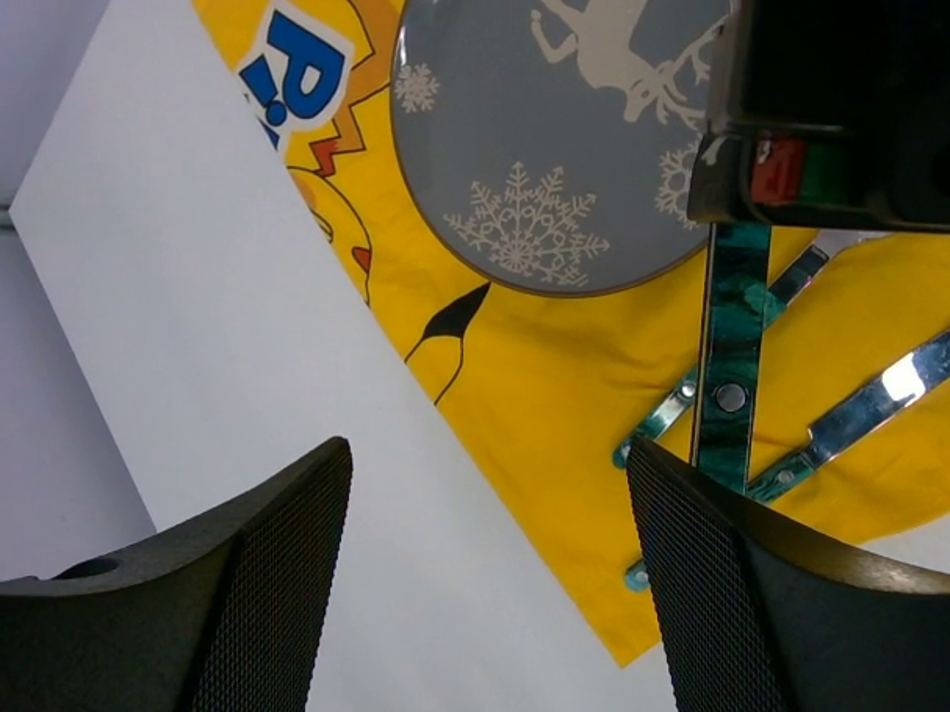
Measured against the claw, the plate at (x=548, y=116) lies right.
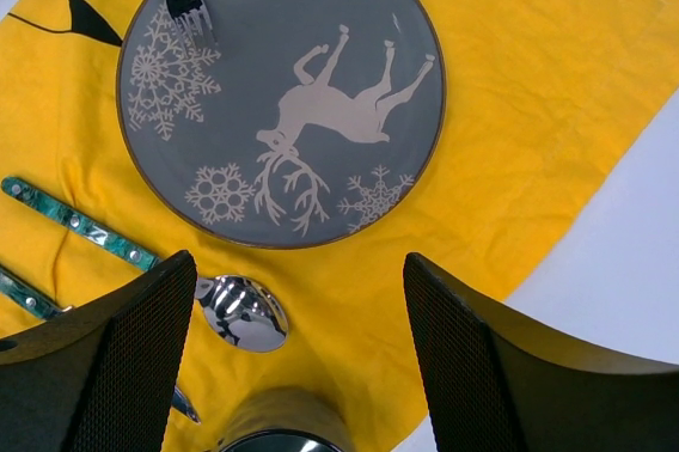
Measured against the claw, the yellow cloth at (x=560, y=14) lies right.
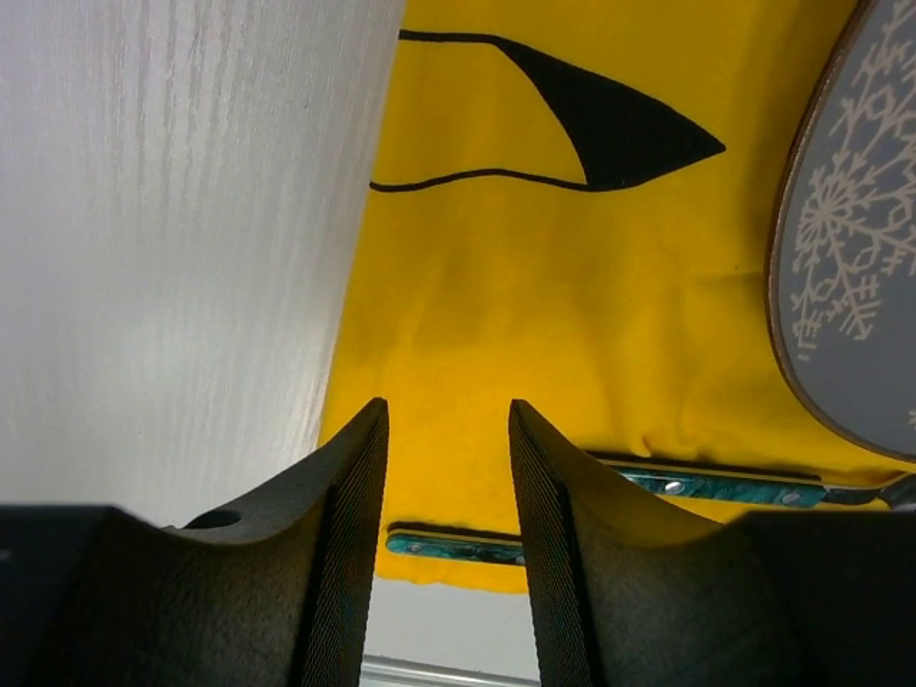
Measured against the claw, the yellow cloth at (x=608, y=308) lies right.
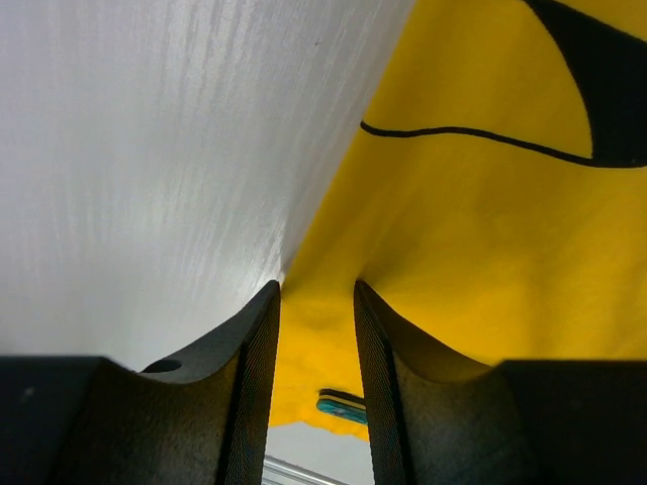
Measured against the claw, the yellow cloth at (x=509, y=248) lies right.
